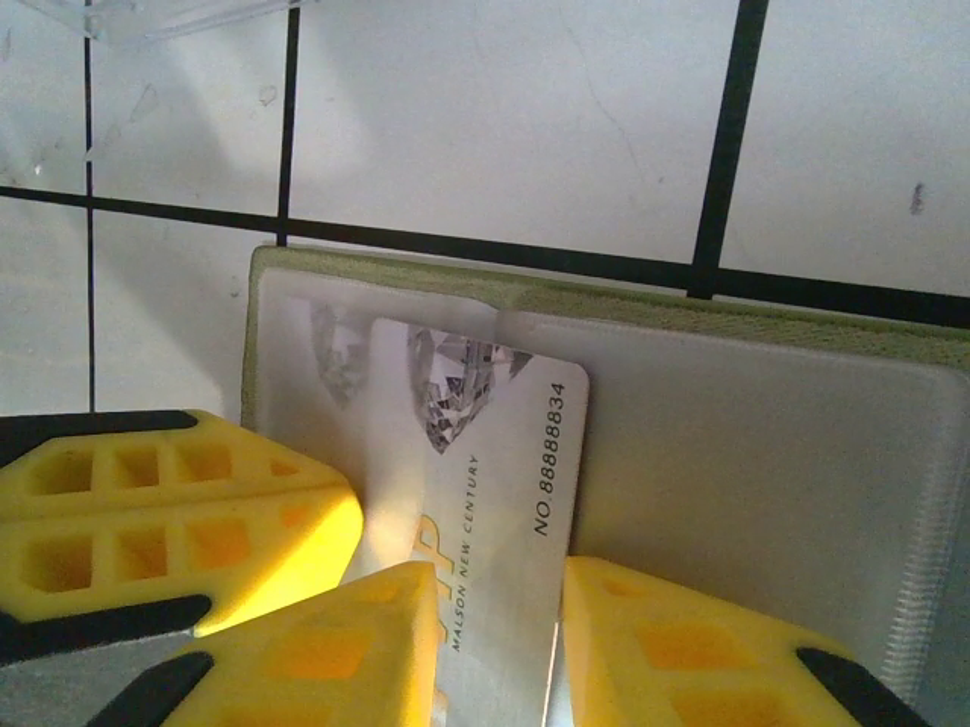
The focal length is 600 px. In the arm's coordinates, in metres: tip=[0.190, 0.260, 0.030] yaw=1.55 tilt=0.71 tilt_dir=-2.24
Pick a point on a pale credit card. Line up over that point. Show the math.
Pale credit card: pixel (493, 485)
Spot straight below the gripper: (530, 569)
Gap right in the image ≈ -0.007 m
Gap up in the image ≈ 0.014 m
Image right, in the arm's axes = (cos(yaw), sin(yaw)) = (cos(1.55), sin(1.55)) = (0.021, 1.000)
Image up, in the arm's axes = (-sin(yaw), cos(yaw)) = (-1.000, 0.021)
Move = gap right * image right + gap up * image up = -0.007 * (0.021, 1.000) + 0.014 * (-1.000, 0.021) = (-0.014, -0.007) m
New position = tip + move = (0.190, 0.260) + (-0.014, -0.007) = (0.176, 0.253) m
Distance to move = sqrt((-0.014)^2 + (-0.007)^2) = 0.016 m
Lined up before the move (within 0.02 m)? 0.016 < 0.02, so yes
